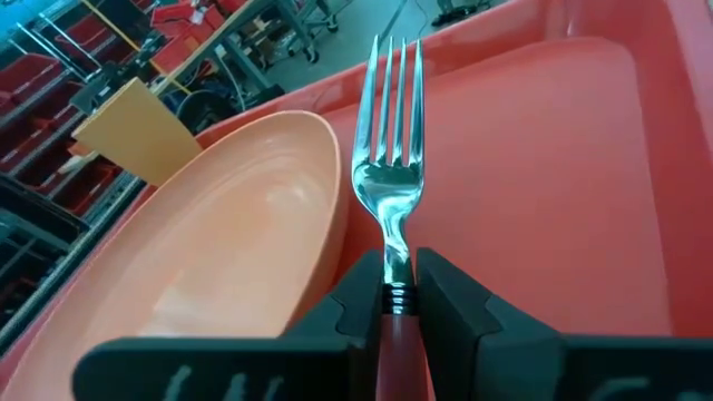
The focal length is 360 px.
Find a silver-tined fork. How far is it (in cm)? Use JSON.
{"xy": [387, 179], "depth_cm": 11.5}
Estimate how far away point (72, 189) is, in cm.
323.8
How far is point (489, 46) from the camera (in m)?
0.212
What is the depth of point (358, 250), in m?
0.180
